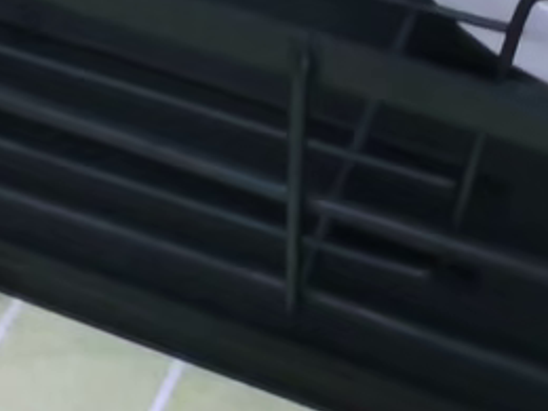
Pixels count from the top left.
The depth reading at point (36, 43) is 15.3 inches.
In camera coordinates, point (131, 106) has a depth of 14.8 inches.
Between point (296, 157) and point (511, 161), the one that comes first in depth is point (296, 157).
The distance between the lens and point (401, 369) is 13.0 inches.
